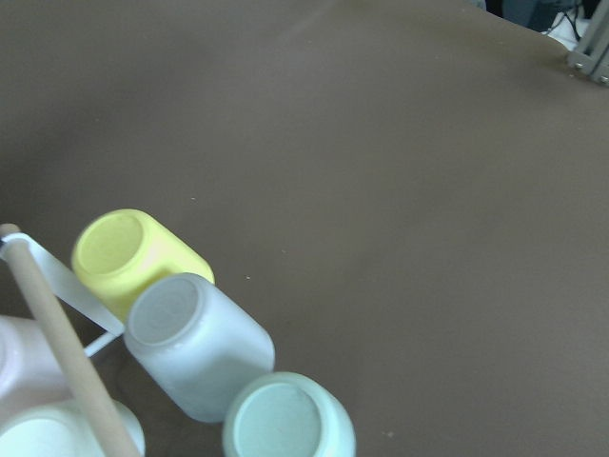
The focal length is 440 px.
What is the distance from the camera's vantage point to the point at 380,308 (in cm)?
40.7

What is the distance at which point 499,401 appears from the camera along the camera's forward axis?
360 millimetres

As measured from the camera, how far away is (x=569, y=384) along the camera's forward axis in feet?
1.187

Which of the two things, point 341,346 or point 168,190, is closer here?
point 341,346

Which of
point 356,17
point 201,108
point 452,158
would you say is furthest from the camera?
point 356,17

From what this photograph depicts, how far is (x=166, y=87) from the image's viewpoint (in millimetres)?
586

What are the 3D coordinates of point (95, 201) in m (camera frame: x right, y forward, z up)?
(-0.237, 0.497, 0.029)

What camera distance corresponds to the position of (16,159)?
0.540m

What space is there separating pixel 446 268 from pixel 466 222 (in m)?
0.057

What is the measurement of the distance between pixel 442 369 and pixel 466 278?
9.1 centimetres

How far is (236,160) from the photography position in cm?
51.2

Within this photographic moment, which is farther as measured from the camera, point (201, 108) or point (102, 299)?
point (201, 108)

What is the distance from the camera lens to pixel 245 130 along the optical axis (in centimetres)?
53.4

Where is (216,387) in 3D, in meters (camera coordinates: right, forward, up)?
(-0.052, 0.257, -0.093)

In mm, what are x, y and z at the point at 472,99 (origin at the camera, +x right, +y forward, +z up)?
(201, 531, 154)

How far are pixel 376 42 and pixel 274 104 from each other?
6.78 inches

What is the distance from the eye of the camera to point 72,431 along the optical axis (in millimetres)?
237

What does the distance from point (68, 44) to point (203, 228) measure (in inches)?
16.16

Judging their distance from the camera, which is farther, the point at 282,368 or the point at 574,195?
the point at 574,195

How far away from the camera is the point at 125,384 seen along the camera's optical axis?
390mm

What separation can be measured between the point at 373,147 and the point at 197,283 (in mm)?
311

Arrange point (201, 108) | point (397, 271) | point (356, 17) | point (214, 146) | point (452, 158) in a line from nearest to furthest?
point (397, 271)
point (452, 158)
point (214, 146)
point (201, 108)
point (356, 17)

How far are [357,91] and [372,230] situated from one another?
0.664 ft
